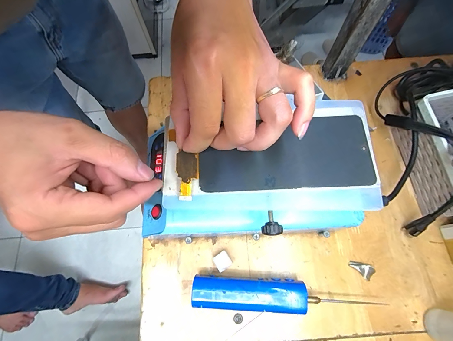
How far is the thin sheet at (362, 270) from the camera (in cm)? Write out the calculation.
Endpoints: (349, 261), (370, 279)
True span ≈ 3.5 cm
Apparent span = √((370 - 349)² + (279 - 261)²) = 28 px
Focal length ≈ 240 px
Depth = focal length · true span / apparent span = 240 · 3.5 / 28 = 30.0 cm
